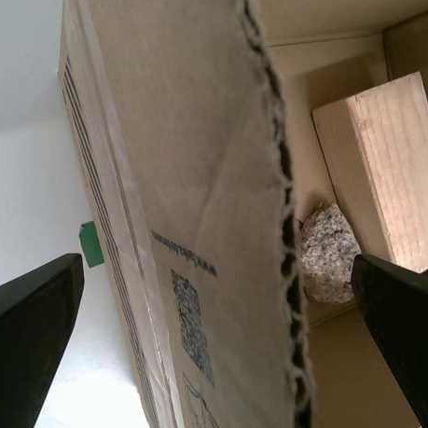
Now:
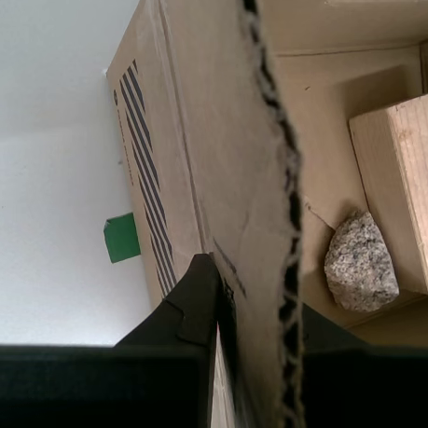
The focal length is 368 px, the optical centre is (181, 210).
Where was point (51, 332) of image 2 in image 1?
hidden
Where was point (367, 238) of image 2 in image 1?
[335, 229]
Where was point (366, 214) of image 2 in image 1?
[333, 206]
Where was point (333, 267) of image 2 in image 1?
[302, 260]
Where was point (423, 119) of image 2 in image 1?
[384, 108]
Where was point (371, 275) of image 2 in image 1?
[340, 266]
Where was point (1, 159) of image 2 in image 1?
out of view
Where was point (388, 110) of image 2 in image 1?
[348, 100]
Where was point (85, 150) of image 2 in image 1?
[41, 152]
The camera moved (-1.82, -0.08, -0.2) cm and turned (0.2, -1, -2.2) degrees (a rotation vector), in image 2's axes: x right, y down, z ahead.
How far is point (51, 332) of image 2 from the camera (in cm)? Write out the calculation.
Same point in image 1: hidden, so can't triangulate
Depth by eye ≈ 20.4 cm
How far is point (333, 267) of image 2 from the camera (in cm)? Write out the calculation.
Same point in image 1: (302, 260)
Lens distortion: small
Without the rotation = (302, 260) rotated by (-0.2, 1, 2.2) degrees = (307, 266)
Parallax in x = 307 − 333 = -26 px
Pixels from centre = 307 − 181 = 126 px
Depth = (focal length × move right − pixels from centre × move ahead) / parallax = (368 × (-1.82) − 126 × (-0.2)) / (-26) = (-669.76 − (-25.2)) / (-26) = -644.56 / (-26) = 24.8 cm
